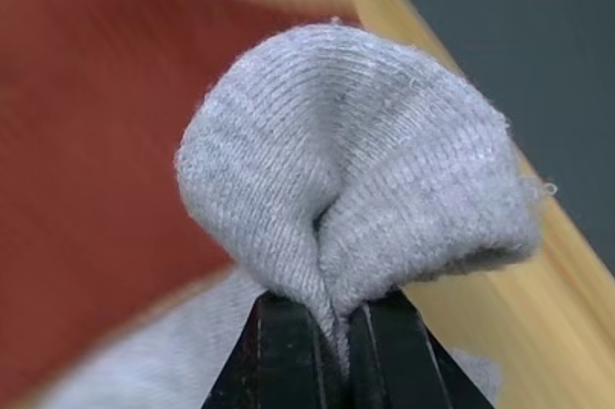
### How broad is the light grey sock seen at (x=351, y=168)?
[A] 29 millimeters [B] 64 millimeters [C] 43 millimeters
[C]

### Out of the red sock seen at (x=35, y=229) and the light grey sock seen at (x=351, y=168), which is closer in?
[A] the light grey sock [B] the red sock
[A]

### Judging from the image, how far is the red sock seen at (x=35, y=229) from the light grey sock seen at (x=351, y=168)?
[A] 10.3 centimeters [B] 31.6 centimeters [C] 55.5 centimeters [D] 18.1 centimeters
[A]

